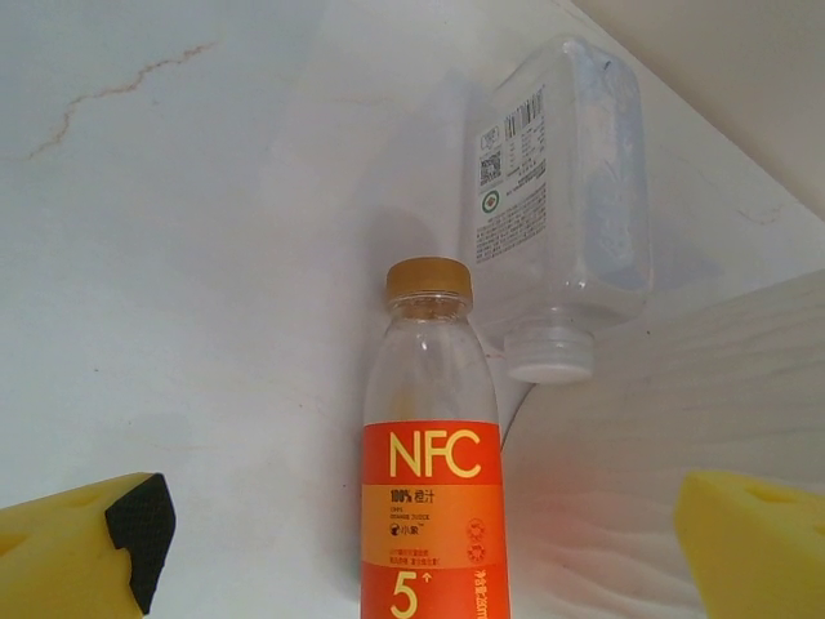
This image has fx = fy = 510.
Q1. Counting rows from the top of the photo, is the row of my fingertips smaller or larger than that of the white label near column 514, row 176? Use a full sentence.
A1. The row number is larger for the fingertips.

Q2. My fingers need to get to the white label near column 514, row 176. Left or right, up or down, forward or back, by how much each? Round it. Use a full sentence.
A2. Your fingertips get to the white label near column 514, row 176 if you move the hand 2 in right, 1 in up and 7 in forward.

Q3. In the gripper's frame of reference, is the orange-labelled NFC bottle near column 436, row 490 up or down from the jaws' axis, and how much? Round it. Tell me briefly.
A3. Shift 3 in down.

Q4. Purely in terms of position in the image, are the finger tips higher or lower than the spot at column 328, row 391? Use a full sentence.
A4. In the image, the finger tips appear lower than the spot at column 328, row 391.

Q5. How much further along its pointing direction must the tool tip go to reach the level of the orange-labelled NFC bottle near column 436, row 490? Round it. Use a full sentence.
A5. Ignoring sideways offset, the orange-labelled NFC bottle near column 436, row 490 is ahead of the fingertips along the gripper's pointing direction by 3 in.

